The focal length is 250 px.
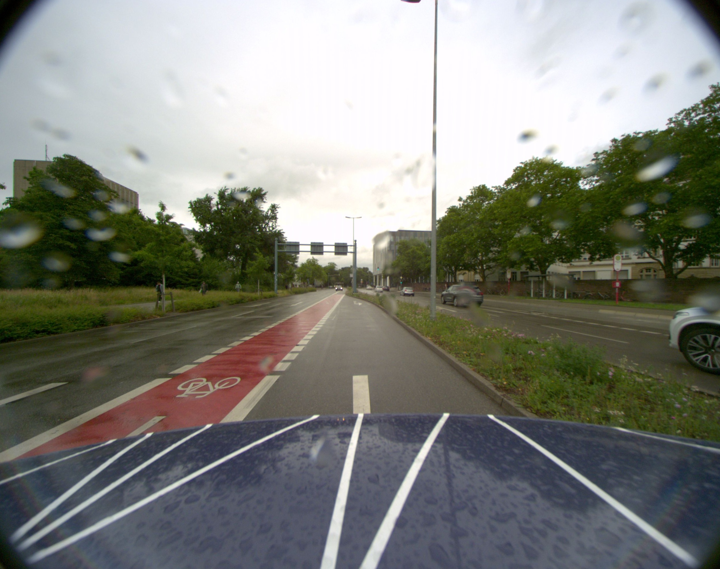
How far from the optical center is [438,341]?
6.75 metres

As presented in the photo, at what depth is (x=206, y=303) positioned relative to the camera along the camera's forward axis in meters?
16.9

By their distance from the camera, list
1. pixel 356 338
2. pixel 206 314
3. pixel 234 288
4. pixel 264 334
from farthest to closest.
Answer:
1. pixel 234 288
2. pixel 206 314
3. pixel 264 334
4. pixel 356 338

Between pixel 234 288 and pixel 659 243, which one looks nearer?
pixel 659 243

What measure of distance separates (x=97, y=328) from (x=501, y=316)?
18222 mm

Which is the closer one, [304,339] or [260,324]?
[304,339]

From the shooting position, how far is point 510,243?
32.6 m

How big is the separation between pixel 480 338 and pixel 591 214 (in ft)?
83.5

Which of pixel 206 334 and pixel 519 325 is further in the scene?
pixel 519 325

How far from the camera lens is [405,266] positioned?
231ft

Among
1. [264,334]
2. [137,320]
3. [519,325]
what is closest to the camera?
[264,334]

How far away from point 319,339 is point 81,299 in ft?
61.6

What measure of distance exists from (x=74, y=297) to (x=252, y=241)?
24665 millimetres

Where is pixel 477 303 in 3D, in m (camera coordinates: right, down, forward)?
(7.77, 1.06, 16.95)

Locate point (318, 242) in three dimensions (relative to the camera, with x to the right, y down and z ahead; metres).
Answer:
(-5.90, -6.13, 34.89)

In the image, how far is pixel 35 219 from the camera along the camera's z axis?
17.6m

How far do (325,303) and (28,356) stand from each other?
16724 mm

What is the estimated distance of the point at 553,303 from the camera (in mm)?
21887

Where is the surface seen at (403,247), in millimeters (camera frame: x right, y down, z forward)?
(12751, -12031, 77055)

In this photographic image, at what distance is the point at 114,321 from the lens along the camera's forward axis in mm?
10342

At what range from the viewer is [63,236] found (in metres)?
18.3

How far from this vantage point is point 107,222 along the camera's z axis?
19942mm

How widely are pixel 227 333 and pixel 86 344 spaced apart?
497 cm
